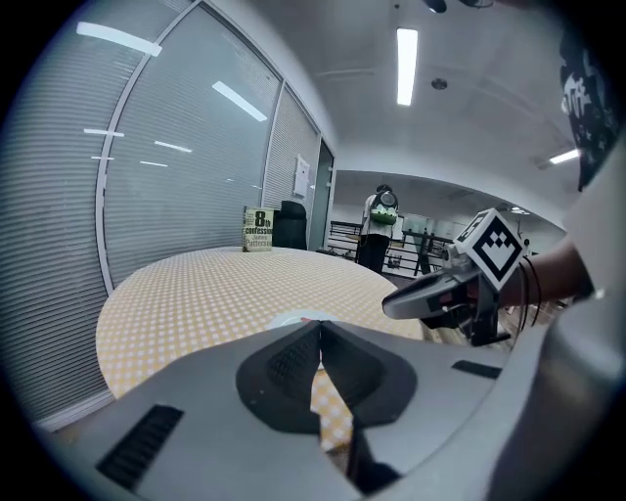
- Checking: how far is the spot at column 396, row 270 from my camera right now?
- 3120 millimeters
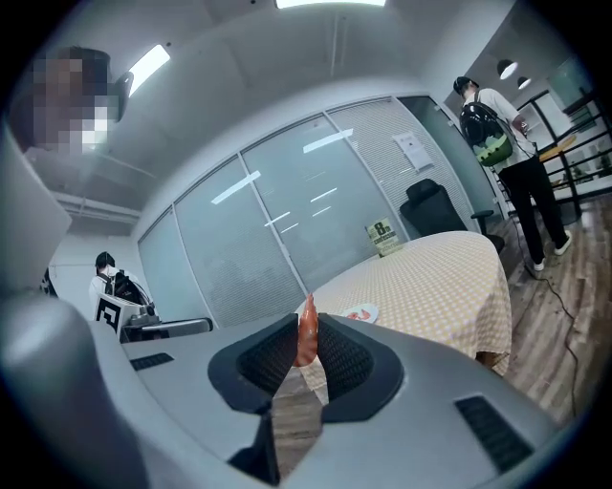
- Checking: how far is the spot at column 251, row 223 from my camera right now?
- 1353 millimeters
